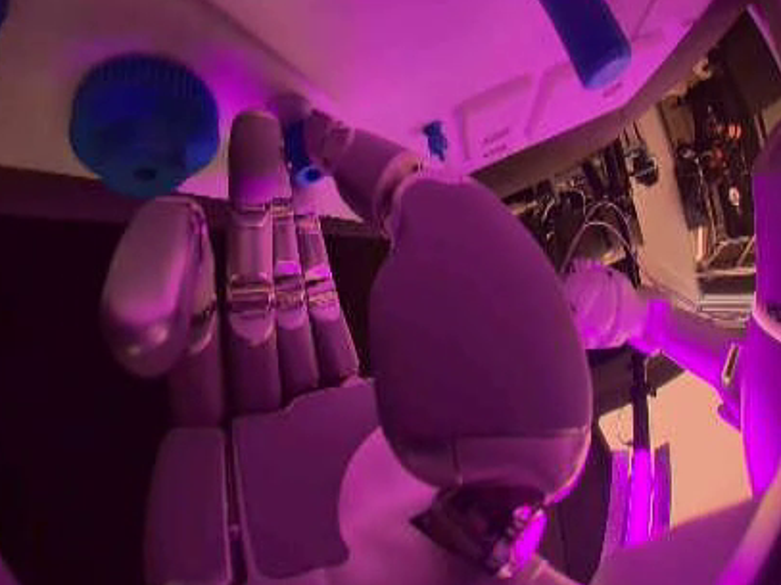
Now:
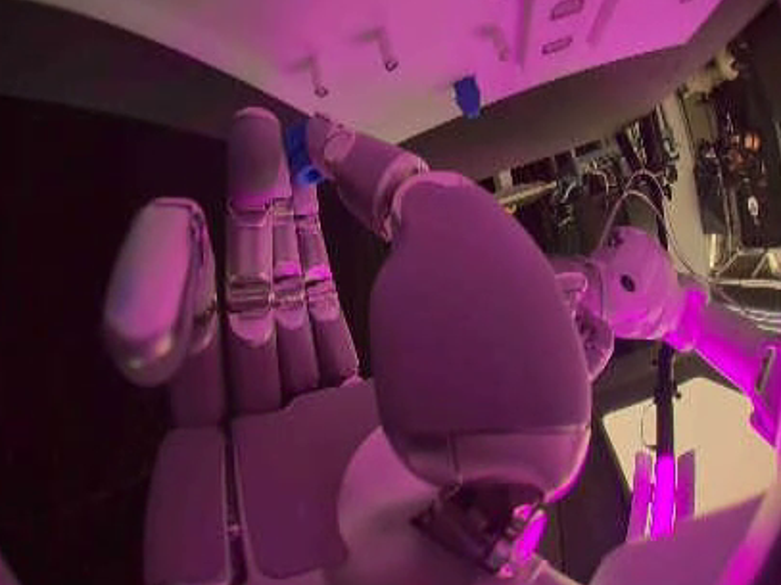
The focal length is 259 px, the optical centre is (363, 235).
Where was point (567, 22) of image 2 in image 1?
[500, 138]
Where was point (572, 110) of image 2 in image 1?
[528, 166]
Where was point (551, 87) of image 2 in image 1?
[502, 162]
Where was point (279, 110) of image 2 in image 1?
hidden
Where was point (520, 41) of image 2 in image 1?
[466, 152]
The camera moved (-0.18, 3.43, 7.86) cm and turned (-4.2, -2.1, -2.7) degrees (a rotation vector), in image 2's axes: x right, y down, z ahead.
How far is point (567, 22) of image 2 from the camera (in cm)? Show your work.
Same point in image 1: (500, 138)
Lens distortion: too large to triangulate
Depth by eye ≈ 11.4 cm
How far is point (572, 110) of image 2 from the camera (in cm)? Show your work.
Same point in image 1: (528, 166)
Lens distortion: too large to triangulate
Depth by eye ≈ 27.0 cm
